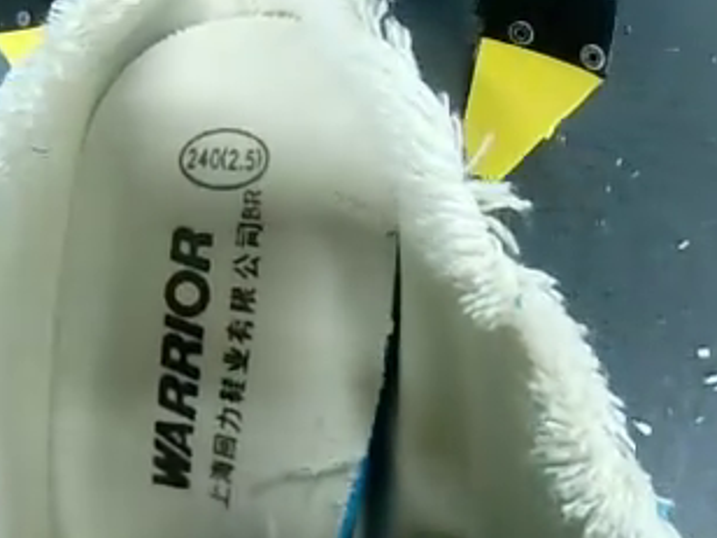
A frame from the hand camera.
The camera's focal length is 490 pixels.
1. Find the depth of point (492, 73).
82 millimetres
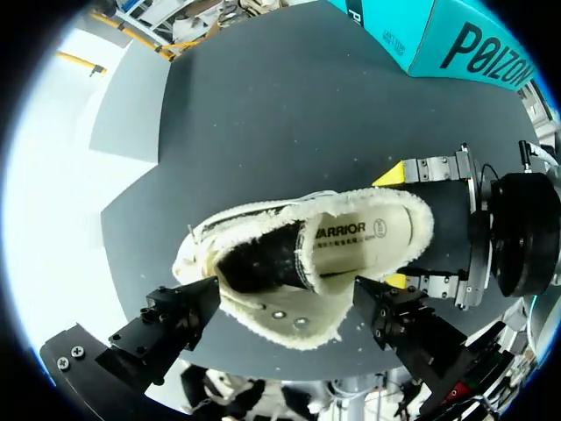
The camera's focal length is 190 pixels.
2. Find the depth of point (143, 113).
212 millimetres
